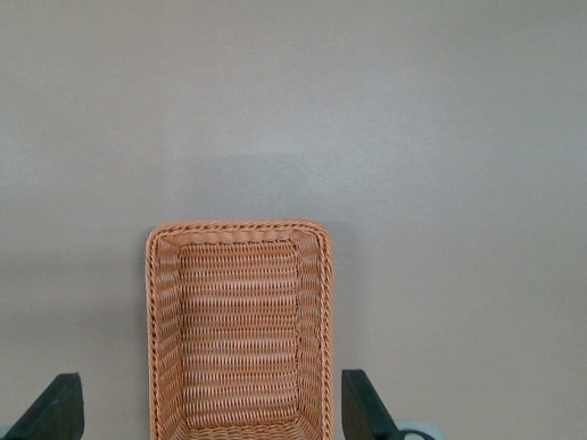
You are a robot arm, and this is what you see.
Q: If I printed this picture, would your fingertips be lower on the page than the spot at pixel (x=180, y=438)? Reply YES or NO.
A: NO.
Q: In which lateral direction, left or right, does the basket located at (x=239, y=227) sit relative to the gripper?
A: right
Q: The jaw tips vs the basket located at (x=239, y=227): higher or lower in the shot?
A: Lower.
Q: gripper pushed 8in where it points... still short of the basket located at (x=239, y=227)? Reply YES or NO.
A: YES.
